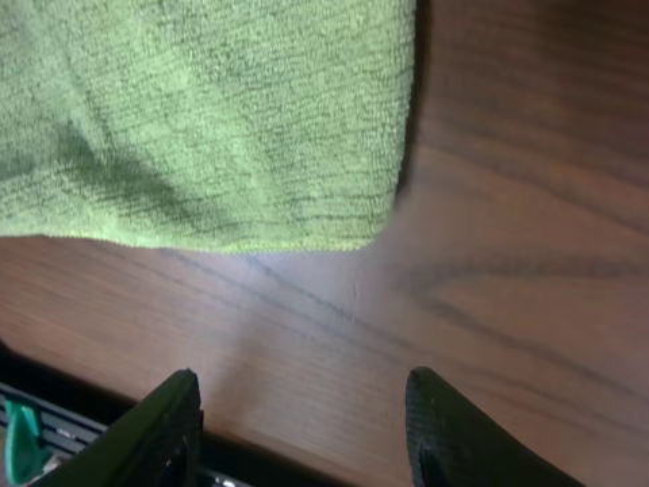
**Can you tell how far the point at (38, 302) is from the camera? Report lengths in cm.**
Around 25.4 cm.

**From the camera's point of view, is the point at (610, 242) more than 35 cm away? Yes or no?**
No.

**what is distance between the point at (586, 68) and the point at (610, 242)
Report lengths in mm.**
Looks like 63 mm.

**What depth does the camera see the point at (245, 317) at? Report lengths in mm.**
The camera is 221 mm from the point at (245, 317).

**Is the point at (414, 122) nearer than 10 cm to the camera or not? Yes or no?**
No.

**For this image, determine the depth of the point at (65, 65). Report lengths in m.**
Somewhere near 0.175 m.

